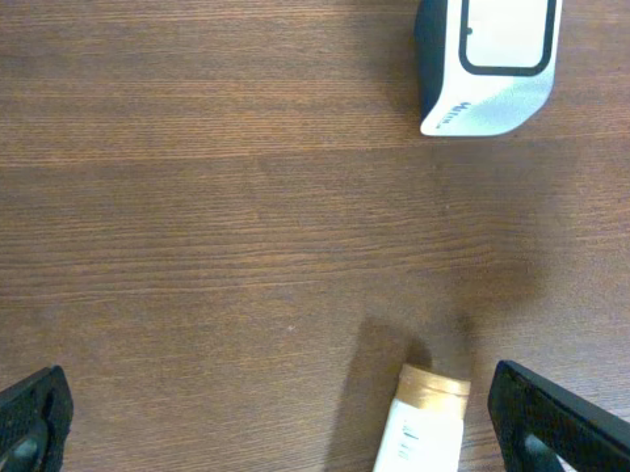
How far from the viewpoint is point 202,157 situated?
0.334 metres

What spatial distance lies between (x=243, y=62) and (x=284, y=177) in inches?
4.10

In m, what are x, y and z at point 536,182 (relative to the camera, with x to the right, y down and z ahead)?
(0.195, -0.047, 0.391)

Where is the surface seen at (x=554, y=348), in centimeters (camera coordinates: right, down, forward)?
(20.1, 9.5, 37.2)

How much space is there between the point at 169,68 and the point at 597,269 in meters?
0.406

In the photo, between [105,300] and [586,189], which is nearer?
[105,300]

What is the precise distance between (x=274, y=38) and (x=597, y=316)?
1.206 ft

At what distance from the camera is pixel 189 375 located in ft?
1.013

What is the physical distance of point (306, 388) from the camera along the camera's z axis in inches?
12.79

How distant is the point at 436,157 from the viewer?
1.231 ft

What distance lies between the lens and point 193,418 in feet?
1.001

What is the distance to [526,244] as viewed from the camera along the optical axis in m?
0.381

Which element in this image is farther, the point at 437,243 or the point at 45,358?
the point at 437,243

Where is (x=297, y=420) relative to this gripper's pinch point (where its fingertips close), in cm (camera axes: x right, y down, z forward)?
(-0.6, 10.5, 22.5)

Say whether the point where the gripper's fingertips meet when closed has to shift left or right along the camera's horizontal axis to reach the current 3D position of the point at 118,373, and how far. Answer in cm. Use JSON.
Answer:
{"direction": "left", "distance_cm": 13.5}

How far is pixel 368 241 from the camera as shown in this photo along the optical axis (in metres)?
0.352

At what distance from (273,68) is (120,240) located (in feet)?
0.618

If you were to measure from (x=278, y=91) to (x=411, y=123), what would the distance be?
118 millimetres

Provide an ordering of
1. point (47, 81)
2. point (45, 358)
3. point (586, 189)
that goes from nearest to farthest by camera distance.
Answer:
1. point (45, 358)
2. point (47, 81)
3. point (586, 189)

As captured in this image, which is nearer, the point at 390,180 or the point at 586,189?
the point at 390,180

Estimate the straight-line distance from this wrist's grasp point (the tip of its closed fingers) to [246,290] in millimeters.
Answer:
236

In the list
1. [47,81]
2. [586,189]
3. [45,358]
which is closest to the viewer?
[45,358]

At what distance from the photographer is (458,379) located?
351mm

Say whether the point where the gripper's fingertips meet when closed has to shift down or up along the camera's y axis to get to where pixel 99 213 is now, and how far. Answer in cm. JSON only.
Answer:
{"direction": "up", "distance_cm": 5.2}

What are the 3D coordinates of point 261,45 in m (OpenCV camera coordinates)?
(-0.046, -0.162, 0.358)

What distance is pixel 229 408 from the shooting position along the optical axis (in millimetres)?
311

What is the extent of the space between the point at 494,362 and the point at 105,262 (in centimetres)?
31.8
